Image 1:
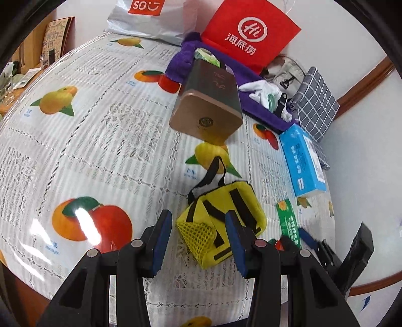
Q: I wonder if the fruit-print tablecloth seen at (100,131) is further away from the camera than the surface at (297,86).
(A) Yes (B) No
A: B
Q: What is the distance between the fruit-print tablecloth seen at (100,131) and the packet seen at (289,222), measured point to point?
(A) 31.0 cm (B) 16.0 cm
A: A
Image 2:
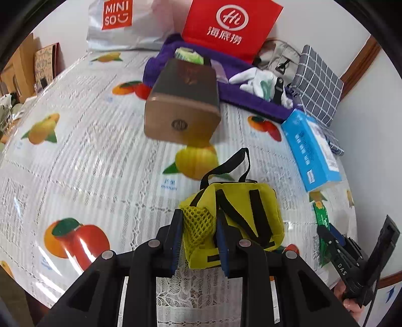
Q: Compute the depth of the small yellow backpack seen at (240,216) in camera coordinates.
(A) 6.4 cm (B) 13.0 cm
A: B
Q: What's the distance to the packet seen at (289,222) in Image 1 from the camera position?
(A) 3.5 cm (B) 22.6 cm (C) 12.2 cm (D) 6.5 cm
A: B
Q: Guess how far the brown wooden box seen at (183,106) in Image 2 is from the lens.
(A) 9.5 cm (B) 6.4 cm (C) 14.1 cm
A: C
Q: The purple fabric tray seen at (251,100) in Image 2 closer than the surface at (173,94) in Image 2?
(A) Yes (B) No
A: B
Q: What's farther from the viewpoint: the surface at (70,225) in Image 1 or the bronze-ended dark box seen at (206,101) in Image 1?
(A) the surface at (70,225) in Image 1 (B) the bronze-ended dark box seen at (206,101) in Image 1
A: B
